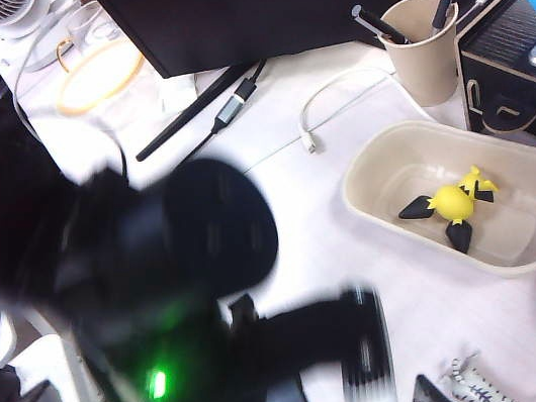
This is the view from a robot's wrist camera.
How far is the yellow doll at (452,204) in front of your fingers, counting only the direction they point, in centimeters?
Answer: About 27.7 centimeters
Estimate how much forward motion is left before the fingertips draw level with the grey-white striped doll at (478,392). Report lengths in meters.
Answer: About 0.146 meters
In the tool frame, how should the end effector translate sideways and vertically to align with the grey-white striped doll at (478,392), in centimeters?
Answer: Right: 14.4 centimeters and down: 19.9 centimeters
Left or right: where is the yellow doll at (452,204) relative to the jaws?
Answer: Right
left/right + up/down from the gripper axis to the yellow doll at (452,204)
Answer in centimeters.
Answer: Right: 15.0 centimeters and down: 12.6 centimeters
